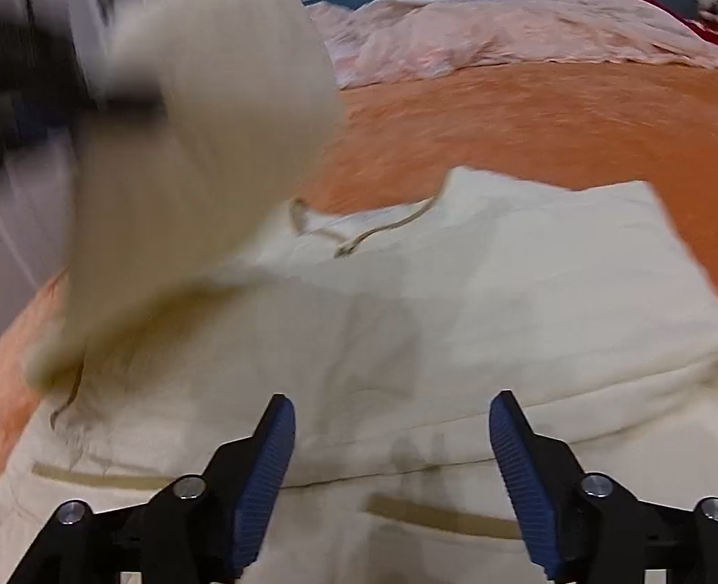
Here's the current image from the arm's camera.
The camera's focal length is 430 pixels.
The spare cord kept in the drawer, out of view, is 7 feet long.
Question: Pixel [525, 369] — depth? (in centimetres) Use a full sentence.
Answer: From where the picture was taken, pixel [525, 369] is about 20.9 cm away.

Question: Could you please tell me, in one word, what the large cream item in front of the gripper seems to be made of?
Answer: Fabric

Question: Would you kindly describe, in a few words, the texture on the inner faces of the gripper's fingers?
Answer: Fine parallel ridges

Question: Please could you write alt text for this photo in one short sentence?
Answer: A two-fingered gripper faces cream fabric with tan cords, lying on an orange-brown surface.

Question: Estimate how far pixel [276, 538] lies from the spot seen at [459, 318] in the physical scene. (in centimetres) Use a full sentence.
Answer: The spot seen at [459, 318] and pixel [276, 538] sit about 16.6 cm from each other.

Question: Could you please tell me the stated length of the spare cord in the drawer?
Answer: The spare cord in the drawer is 7 feet long.

